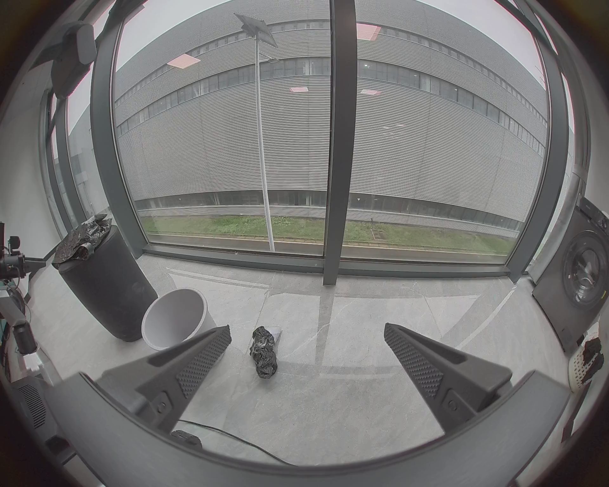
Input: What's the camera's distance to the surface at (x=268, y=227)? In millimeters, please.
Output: Roughly 829 millimeters
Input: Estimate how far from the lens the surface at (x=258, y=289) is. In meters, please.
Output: Roughly 0.780 meters
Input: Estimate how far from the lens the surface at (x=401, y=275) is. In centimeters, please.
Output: Roughly 82.8 centimeters
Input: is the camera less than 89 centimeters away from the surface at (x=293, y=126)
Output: Yes
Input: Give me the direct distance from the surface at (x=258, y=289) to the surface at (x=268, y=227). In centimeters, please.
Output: Roughly 31.8 centimeters
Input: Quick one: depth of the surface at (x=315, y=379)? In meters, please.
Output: Roughly 0.445 meters
